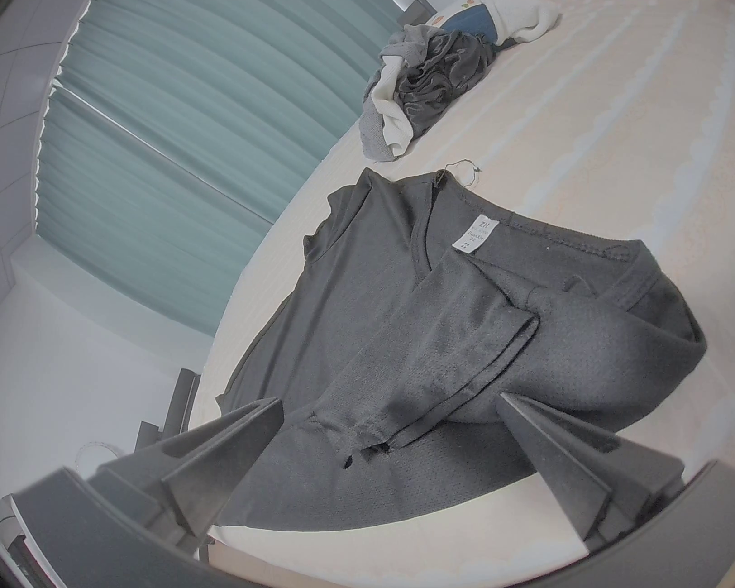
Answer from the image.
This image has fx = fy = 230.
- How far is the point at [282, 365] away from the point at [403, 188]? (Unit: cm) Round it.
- 26 centimetres
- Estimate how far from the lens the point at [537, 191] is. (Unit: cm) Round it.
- 12 centimetres
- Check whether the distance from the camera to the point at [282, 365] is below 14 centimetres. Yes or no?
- No
